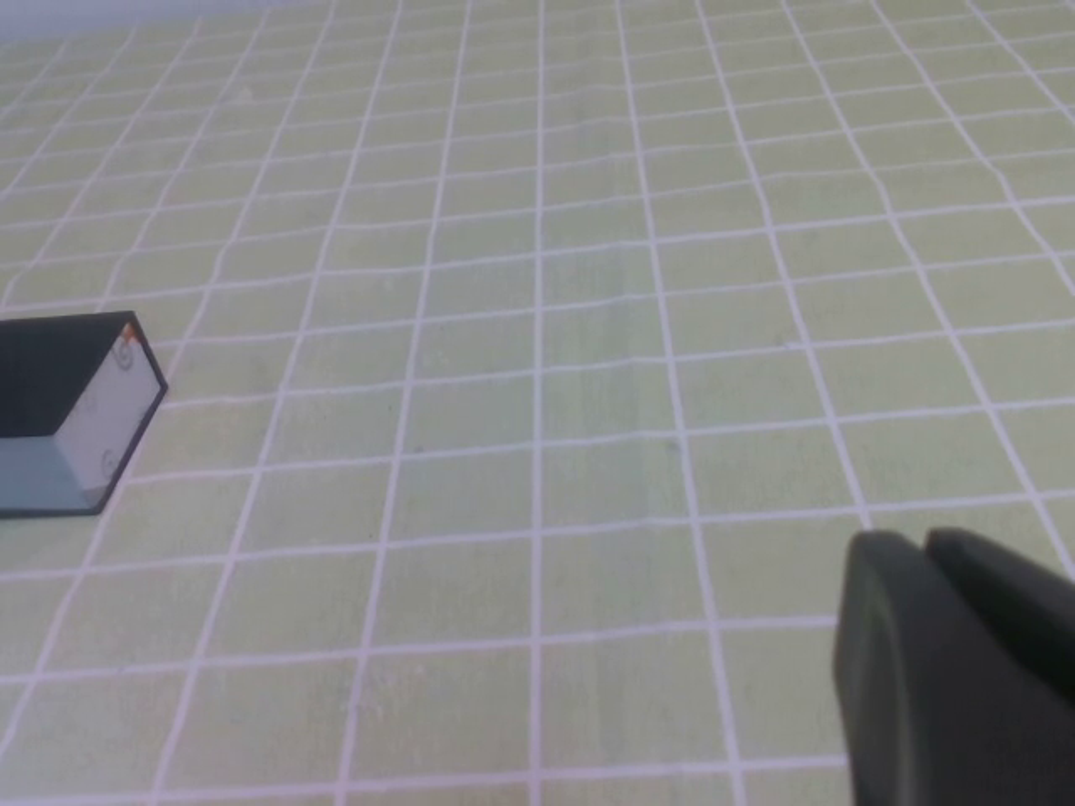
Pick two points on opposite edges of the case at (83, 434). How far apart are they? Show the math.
Real size ~ 7.6 cm
Edge pixels: (83, 314), (83, 514)
Size in pixels = 514 - 314 = 200 px
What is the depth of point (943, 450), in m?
0.34
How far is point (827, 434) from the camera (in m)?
0.35
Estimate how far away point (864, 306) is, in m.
0.40
